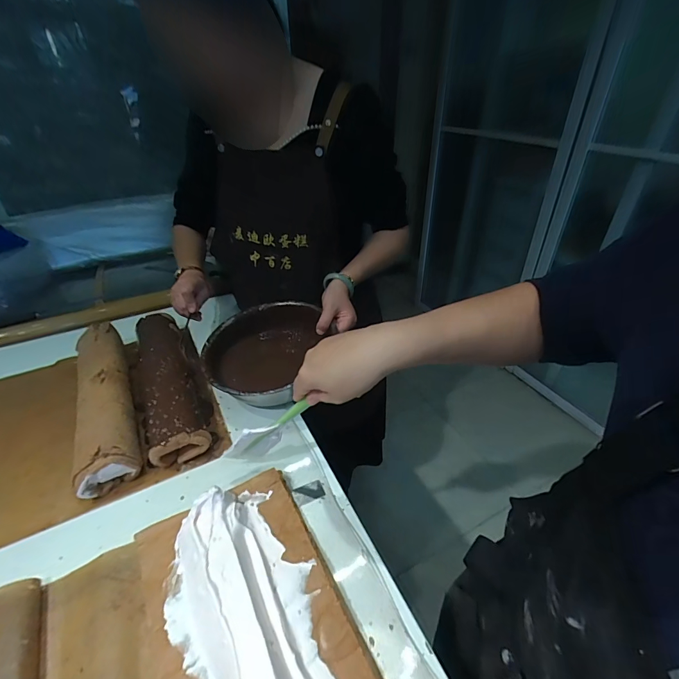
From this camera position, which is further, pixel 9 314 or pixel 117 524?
pixel 9 314

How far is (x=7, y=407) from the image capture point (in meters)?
0.66

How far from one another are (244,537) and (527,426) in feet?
5.71

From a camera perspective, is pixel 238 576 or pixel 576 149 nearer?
pixel 238 576

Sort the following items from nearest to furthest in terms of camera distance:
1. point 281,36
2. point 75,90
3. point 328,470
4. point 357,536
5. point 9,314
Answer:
point 357,536
point 328,470
point 281,36
point 9,314
point 75,90

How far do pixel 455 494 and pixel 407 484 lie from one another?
0.626ft

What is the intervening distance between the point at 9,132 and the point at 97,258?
479 mm

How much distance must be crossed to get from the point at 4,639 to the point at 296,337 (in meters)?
0.57

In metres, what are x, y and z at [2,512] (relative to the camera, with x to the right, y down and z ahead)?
(-0.462, 0.237, 0.506)

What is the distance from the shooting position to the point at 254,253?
2.459 feet

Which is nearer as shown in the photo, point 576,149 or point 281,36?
point 281,36

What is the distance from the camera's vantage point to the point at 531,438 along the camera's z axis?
5.960ft

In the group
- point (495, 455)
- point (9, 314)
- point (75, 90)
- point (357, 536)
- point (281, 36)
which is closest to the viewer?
point (357, 536)

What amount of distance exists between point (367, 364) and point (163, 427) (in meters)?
0.36

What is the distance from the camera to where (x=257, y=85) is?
2.576ft

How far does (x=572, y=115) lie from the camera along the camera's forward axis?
143.1 centimetres

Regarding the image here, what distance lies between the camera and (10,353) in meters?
0.80

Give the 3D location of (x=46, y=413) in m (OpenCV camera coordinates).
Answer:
(-0.493, 0.125, 0.622)

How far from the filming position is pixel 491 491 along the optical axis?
1493 mm

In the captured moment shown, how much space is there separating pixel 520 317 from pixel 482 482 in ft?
4.49

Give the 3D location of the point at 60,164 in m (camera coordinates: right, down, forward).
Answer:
(-0.955, -0.598, 1.264)

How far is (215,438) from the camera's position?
1.968 feet

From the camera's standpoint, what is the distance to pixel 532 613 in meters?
0.29
